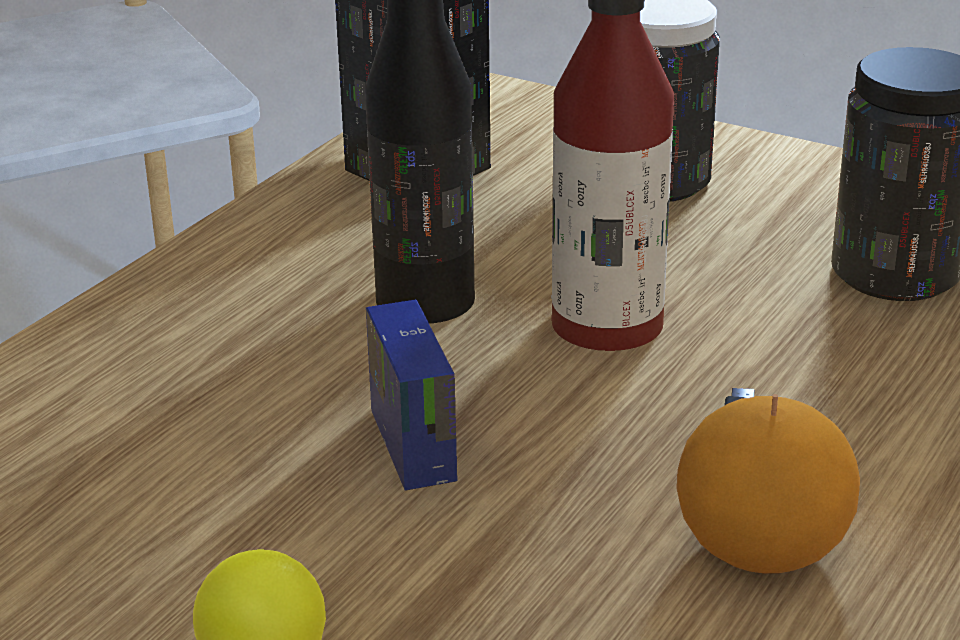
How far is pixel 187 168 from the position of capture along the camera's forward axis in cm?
283.0

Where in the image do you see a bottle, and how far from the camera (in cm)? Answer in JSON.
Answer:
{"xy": [611, 184], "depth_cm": 91.2}

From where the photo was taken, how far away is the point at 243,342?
3.213ft

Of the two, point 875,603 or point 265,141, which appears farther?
point 265,141

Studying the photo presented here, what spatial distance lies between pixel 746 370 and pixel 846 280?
115 mm

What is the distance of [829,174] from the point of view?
1.163 meters

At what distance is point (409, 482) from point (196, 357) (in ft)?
0.601

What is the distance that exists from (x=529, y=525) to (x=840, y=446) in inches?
6.22

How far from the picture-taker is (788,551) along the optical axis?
0.755 metres

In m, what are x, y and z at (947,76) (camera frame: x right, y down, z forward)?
(0.266, -0.139, 0.960)

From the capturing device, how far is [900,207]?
0.974 meters

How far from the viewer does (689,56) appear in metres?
1.074

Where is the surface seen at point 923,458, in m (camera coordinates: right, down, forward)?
(0.229, 0.071, 0.869)

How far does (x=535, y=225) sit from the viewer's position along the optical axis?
1103 millimetres

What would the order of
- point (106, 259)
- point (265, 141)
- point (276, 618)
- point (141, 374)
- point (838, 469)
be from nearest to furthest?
point (276, 618), point (838, 469), point (141, 374), point (106, 259), point (265, 141)

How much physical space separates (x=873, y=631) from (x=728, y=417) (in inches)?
4.52

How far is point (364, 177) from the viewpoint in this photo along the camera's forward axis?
116.5cm

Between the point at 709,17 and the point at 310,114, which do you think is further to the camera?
the point at 310,114
